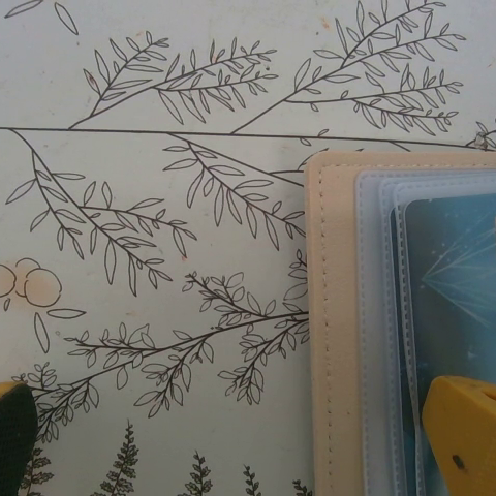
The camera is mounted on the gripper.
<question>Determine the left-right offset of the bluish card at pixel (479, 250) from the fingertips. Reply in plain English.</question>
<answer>Roughly 2.3 inches to the right for the bluish card at pixel (479, 250).</answer>
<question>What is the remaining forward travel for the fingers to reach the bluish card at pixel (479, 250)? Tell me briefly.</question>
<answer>0.6 inches more.</answer>
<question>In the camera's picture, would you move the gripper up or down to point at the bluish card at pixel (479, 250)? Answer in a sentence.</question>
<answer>It has to go up to point at the bluish card at pixel (479, 250).</answer>
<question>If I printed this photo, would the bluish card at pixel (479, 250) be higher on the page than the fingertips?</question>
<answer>Yes.</answer>
